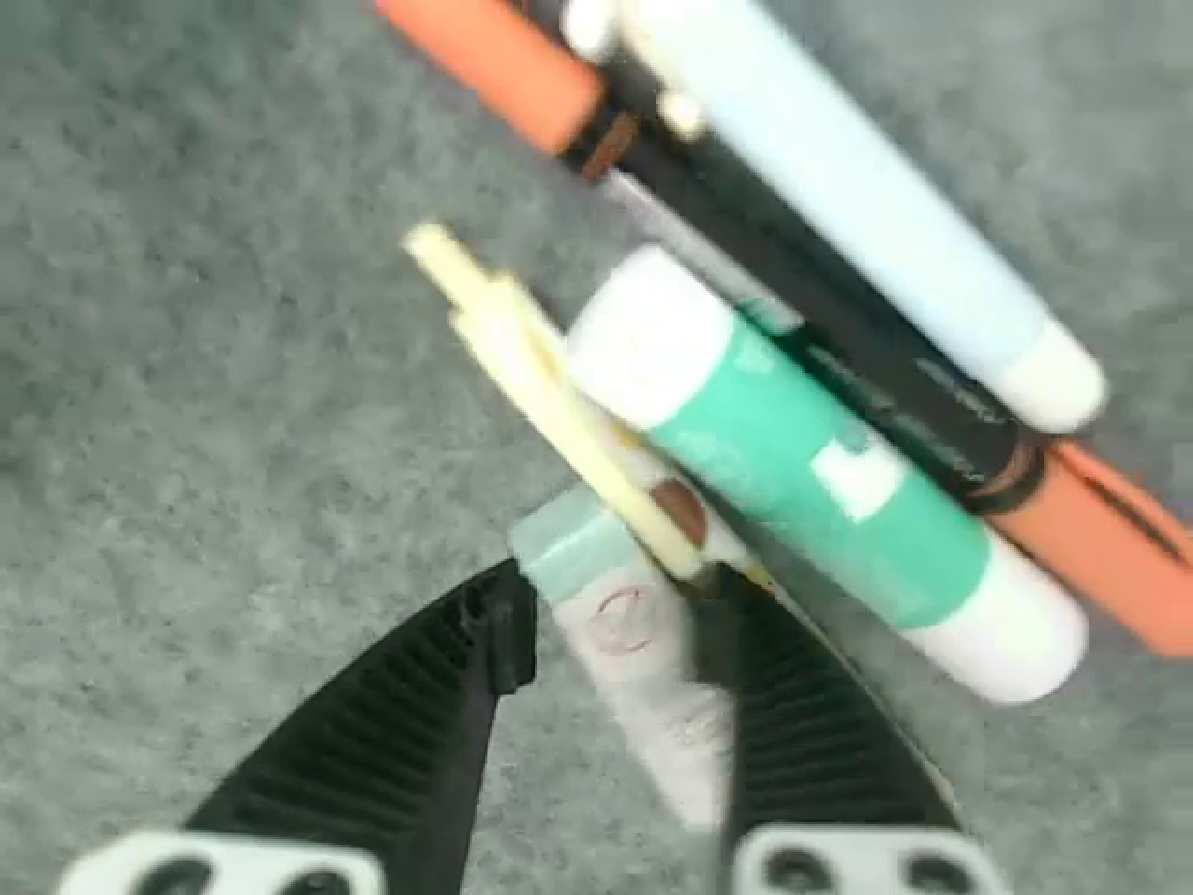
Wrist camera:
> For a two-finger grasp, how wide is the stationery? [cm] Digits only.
1.7
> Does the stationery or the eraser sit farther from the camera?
eraser
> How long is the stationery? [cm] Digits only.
7.7
